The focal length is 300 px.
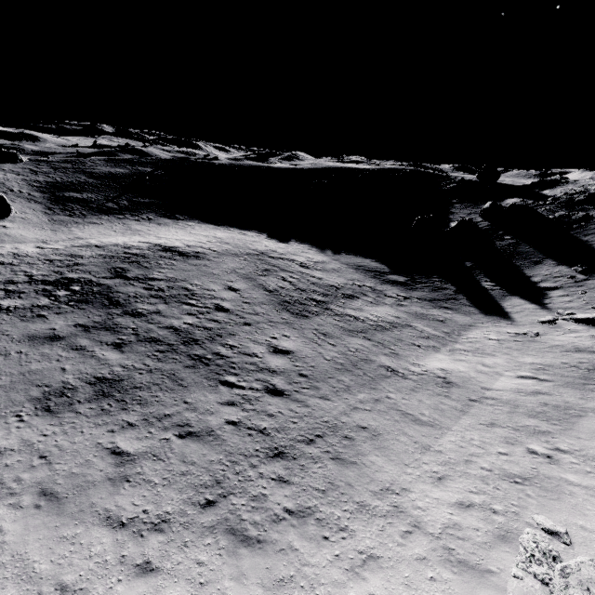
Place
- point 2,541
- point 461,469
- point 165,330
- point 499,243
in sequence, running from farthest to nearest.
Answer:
1. point 499,243
2. point 165,330
3. point 461,469
4. point 2,541

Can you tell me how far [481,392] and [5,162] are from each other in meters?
70.9

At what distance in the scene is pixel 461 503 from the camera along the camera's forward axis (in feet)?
31.0

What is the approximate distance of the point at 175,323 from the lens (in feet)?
58.2

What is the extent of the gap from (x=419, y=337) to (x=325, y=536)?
14178mm

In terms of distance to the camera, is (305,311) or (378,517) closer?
(378,517)

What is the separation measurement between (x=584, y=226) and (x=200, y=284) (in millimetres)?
36900

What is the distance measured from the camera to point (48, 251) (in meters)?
25.7

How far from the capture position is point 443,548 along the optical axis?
8180 mm

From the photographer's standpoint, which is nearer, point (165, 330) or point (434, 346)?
point (165, 330)

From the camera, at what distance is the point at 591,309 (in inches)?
790

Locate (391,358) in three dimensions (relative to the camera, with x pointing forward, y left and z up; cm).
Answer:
(1739, -552, -356)

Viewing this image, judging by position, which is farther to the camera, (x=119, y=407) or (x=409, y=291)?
(x=409, y=291)

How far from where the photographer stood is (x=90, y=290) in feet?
65.4

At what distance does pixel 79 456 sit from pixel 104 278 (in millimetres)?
14997

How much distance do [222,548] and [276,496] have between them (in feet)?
6.63

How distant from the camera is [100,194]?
144 ft

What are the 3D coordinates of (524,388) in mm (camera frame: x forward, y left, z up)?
(14852, -11348, -4525)

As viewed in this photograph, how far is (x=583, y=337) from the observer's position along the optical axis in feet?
58.7

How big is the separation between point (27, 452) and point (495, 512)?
1515cm

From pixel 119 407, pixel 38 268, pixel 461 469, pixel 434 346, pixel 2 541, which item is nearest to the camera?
pixel 2 541

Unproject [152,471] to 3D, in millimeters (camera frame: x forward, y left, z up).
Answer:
(9781, 4784, -5731)

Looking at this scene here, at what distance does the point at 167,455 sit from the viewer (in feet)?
34.1
